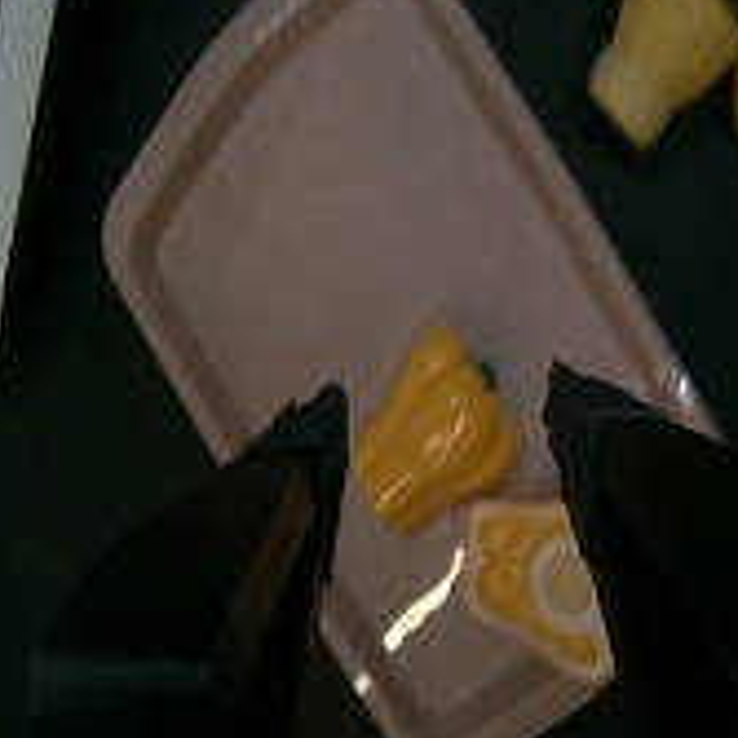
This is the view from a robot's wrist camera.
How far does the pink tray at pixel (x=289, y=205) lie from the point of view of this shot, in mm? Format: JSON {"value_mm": 280}
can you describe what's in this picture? a dark gripper is reaching over a pinkish tray holding a toy yellow pepper and a cut toy pepper piece, with another yellow object off the tray on a dark surface.
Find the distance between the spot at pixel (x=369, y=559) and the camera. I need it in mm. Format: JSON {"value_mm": 288}
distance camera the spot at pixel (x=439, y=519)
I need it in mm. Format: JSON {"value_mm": 278}
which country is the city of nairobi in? nairobi is in kenya.
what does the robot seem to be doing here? picking up or placing toy food on a tray
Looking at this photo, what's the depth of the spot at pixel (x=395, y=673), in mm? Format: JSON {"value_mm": 290}
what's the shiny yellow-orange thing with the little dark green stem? it looks like a toy bell pepper.
